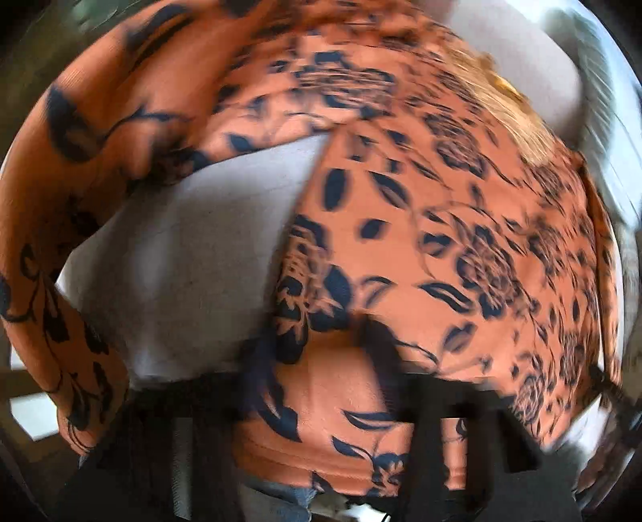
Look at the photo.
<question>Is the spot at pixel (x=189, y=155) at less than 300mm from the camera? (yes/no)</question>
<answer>Yes.</answer>
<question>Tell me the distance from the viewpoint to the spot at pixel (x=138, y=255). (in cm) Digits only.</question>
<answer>12.0</answer>
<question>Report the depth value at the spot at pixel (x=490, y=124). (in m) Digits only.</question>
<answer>0.194</answer>
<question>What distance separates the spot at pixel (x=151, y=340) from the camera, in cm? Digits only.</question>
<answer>11.0</answer>
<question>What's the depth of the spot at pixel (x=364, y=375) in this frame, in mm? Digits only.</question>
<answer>87</answer>
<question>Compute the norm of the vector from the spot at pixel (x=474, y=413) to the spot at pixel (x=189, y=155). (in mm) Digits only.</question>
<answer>183</answer>
